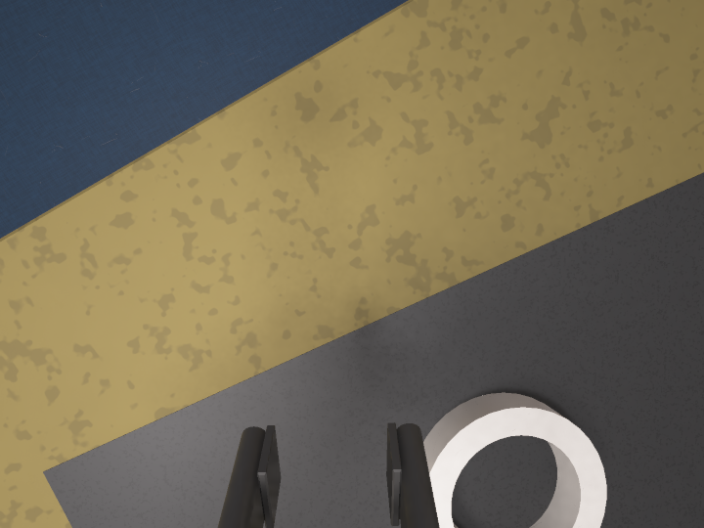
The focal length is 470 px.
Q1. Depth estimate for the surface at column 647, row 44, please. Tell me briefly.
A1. Depth: 0.280 metres.

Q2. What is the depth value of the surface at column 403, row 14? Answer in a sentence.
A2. It's about 0.262 metres away.

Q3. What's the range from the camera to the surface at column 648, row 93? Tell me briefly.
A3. Roughly 0.282 metres.

